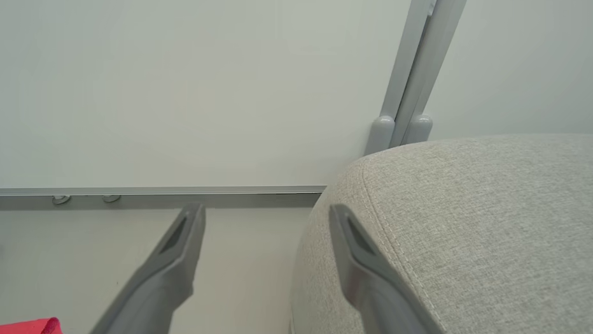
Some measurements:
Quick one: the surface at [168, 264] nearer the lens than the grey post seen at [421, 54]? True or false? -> True
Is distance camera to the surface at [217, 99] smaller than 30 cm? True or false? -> False
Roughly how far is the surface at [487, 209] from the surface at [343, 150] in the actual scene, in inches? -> 15.5 in
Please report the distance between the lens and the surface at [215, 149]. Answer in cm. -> 56.7 cm
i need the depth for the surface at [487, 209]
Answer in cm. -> 22.2 cm
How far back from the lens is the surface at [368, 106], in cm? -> 56.1 cm
